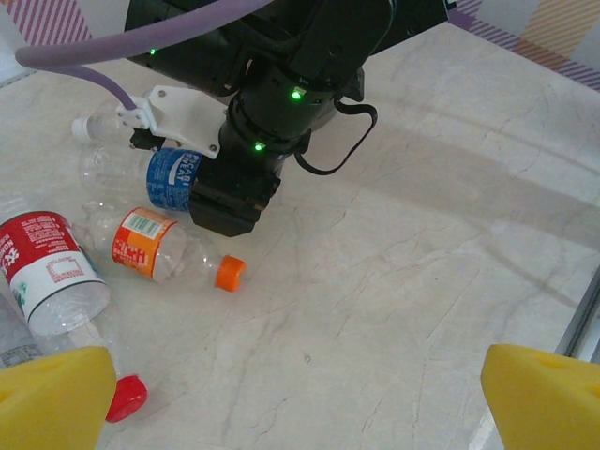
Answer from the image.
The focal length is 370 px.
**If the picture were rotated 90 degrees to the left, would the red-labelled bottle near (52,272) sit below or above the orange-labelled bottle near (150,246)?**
Below

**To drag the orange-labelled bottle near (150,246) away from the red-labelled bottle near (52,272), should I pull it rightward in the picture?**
Yes

